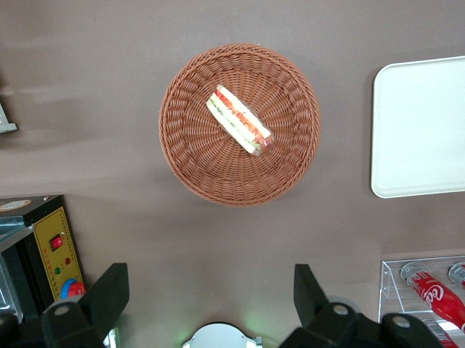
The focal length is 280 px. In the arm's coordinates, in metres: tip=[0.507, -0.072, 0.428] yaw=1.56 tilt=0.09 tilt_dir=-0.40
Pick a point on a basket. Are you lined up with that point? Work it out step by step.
Basket: at (204, 156)
Going straight down, the gripper lands at: (234, 153)
Gap right in the image ~ -0.060 m
Gap up in the image ~ -0.007 m
Image right, in the arm's axes = (cos(yaw), sin(yaw)) = (cos(1.56), sin(1.56)) = (0.011, 1.000)
Image up, in the arm's axes = (-sin(yaw), cos(yaw)) = (-1.000, 0.011)
Move = gap right * image right + gap up * image up = -0.060 * (0.011, 1.000) + (-0.007) * (-1.000, 0.011) = (0.006, -0.060) m
Goal = tip + move = (0.507, -0.072) + (0.006, -0.060) = (0.513, -0.132) m
Length of the move = sqrt(0.006**2 + (-0.060)**2) = 0.060 m
Lined up (within 0.02 m)? 0.060 >= 0.02, so no
